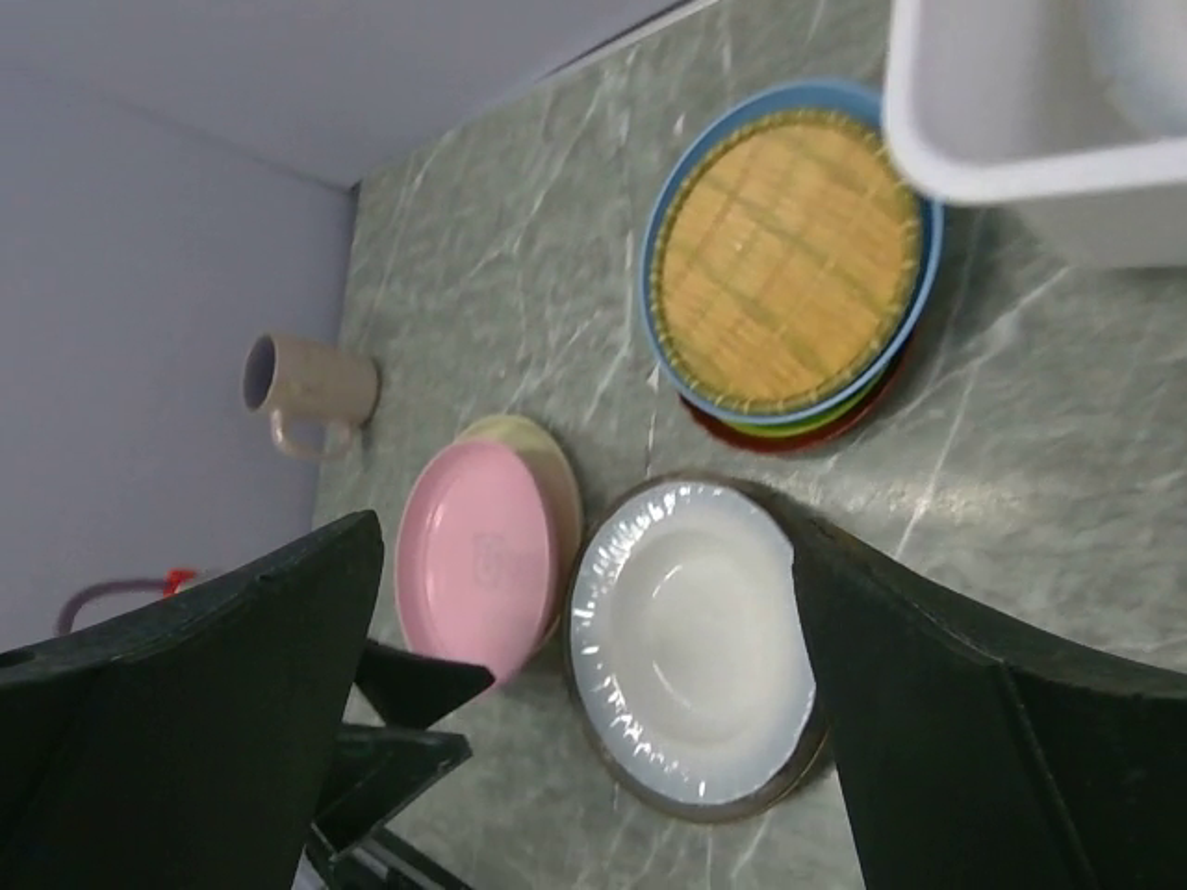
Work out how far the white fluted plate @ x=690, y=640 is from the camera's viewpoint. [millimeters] It's roughly 460 millimeters from the lens.
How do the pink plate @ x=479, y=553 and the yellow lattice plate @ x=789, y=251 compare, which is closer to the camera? The yellow lattice plate is nearer the lens.
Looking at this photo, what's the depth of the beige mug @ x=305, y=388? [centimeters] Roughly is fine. About 73 centimeters.
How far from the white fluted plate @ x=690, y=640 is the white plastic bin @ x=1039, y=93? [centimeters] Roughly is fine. Around 34 centimeters.
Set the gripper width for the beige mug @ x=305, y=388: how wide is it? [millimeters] Around 132 millimeters across.
